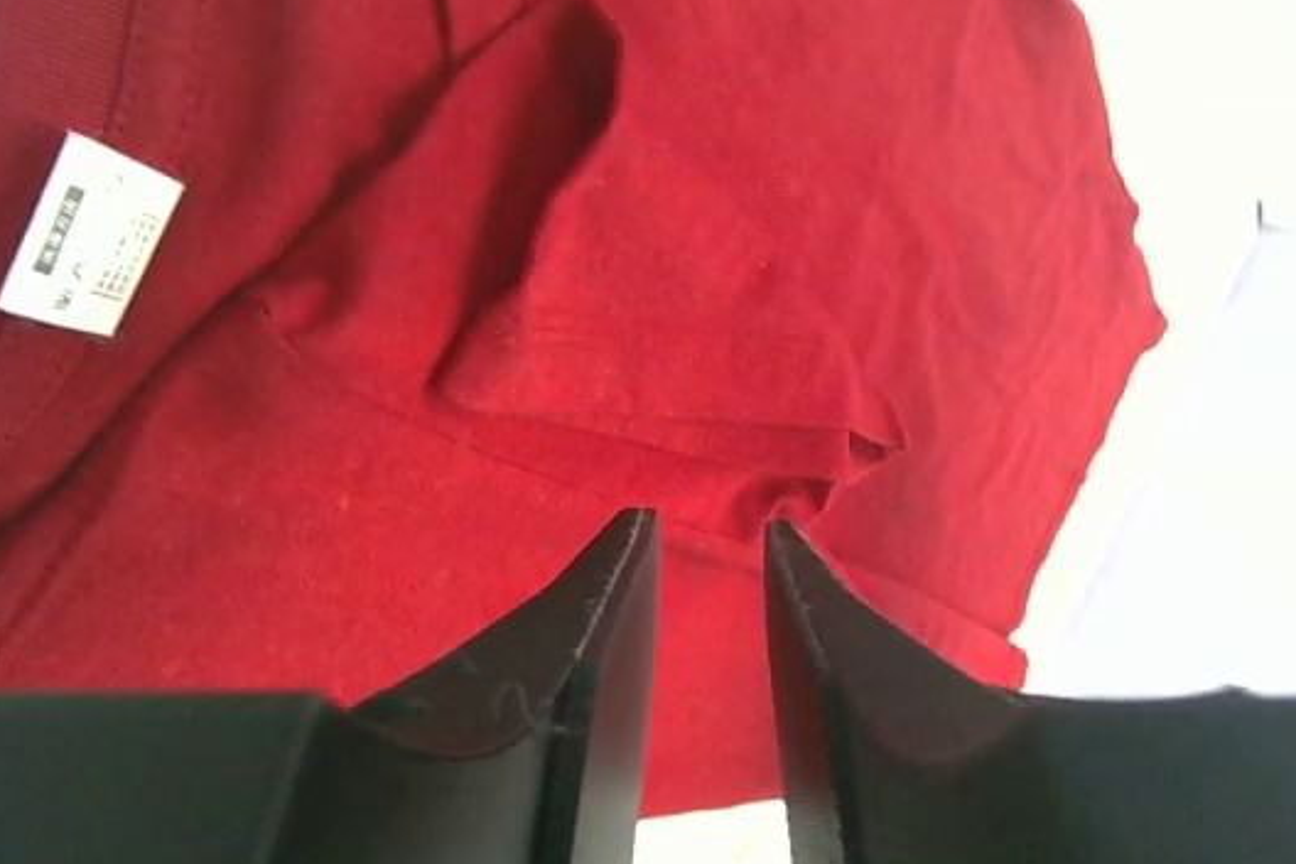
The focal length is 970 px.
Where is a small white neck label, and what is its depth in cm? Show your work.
Pixel: (101, 217)
Endpoints: (53, 324), (127, 158)
Apparent size = sqrt((127 - 53)**2 + (324 - 158)**2) = 182 px
Real size ~ 2.5 cm
Distance from the camera = focal length * real size / apparent size = 970 * 2.5 / 182 = 13.3 cm
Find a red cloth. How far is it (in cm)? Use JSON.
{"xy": [629, 160], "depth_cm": 19.4}
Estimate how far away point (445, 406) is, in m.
0.200
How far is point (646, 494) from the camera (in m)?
0.262
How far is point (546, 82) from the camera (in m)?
0.190
